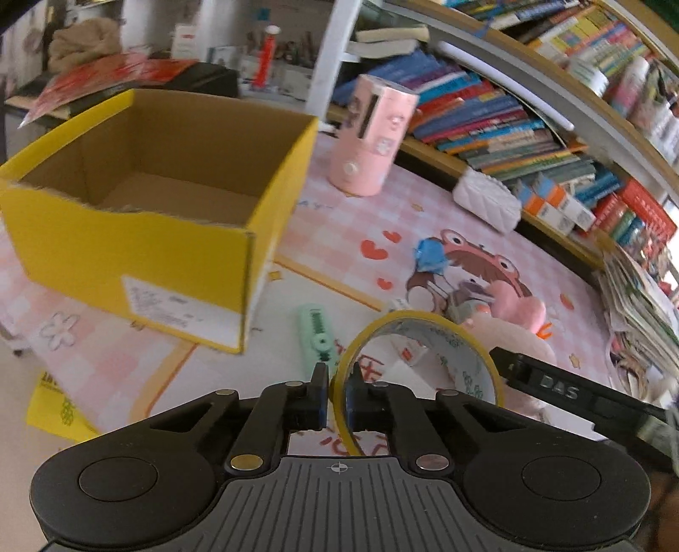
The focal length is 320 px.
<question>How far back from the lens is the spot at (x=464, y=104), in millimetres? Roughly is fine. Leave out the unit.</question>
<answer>511</answer>
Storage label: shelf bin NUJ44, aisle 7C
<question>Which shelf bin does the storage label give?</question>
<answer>NUJ44</answer>
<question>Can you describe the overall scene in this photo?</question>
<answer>A black gripper reaches over a cluttered desk covered with a pink checked mat that has cartoon prints. Various small items and an open container sit on the desk. Shelves packed with books and supplies stand behind it.</answer>
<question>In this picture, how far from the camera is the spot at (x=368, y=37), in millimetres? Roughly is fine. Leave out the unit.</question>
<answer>461</answer>
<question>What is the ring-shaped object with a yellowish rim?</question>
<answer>A roll of tape</answer>
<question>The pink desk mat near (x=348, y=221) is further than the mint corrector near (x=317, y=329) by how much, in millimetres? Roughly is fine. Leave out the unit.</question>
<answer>136</answer>
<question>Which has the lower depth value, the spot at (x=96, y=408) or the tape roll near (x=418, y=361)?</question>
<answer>spot at (x=96, y=408)</answer>
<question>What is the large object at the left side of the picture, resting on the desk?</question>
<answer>It is an open yellow cardboard box.</answer>
